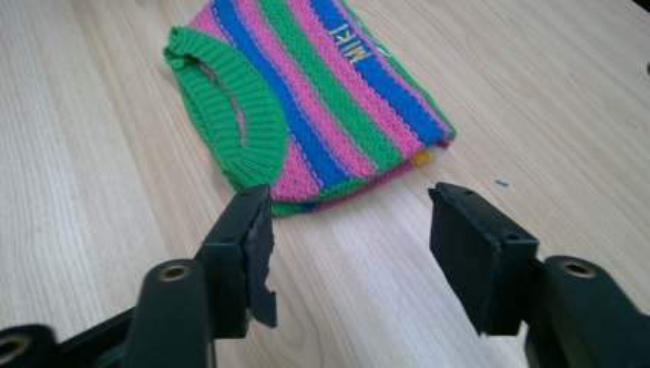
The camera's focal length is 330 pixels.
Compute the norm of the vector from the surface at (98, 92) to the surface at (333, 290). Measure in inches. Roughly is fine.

Roughly 7 inches.

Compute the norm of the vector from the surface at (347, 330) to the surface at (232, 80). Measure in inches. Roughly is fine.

Roughly 6 inches.

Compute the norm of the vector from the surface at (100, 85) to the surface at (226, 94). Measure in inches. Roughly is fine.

Roughly 3 inches.

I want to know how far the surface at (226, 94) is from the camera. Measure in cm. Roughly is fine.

Roughly 20 centimeters from the viewpoint.

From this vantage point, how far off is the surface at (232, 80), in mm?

Maybe 196 millimeters.

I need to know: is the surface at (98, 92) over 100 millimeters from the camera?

yep

